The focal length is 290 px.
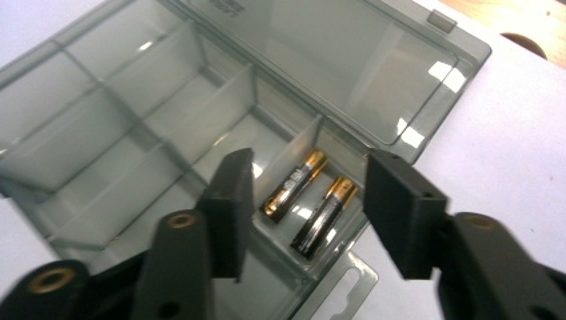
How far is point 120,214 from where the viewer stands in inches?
5.98

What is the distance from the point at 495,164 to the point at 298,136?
135mm

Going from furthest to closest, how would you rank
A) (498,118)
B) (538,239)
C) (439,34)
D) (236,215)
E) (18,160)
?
(439,34), (498,118), (538,239), (18,160), (236,215)

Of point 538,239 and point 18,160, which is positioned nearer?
point 18,160

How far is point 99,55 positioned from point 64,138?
89 mm

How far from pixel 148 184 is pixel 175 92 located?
0.07 meters

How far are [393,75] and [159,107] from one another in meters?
0.16

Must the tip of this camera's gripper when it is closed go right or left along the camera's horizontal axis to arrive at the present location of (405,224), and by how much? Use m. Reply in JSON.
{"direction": "right", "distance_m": 0.023}

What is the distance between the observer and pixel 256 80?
17.3 centimetres

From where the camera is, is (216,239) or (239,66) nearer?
(216,239)

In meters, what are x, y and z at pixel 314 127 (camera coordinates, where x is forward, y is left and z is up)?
(0.151, -0.017, 0.017)

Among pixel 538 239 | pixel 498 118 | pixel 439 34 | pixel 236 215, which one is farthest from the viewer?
pixel 439 34

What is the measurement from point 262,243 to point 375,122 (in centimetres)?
10.7

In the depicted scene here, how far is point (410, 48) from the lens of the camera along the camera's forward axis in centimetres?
21.5

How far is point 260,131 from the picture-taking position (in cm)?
18.9

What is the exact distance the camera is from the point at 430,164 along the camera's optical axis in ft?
0.60

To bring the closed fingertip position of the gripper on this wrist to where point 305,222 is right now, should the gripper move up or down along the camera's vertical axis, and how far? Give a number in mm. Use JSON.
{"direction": "down", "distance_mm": 29}

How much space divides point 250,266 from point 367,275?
2.53 inches

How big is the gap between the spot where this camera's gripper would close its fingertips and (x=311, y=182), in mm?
61

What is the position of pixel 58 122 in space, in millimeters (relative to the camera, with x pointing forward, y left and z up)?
(144, 112, 19)

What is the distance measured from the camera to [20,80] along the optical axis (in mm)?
162

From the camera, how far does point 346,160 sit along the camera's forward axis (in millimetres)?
182

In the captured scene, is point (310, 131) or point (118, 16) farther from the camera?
point (118, 16)

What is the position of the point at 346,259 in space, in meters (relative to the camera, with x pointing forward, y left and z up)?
(0.127, -0.028, -0.044)

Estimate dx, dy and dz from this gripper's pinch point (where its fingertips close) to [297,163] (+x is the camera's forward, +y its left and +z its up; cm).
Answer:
(5.4, 0.1, 0.4)

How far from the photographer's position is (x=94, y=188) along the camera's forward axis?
0.571 feet

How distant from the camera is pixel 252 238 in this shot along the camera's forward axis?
6.46 inches
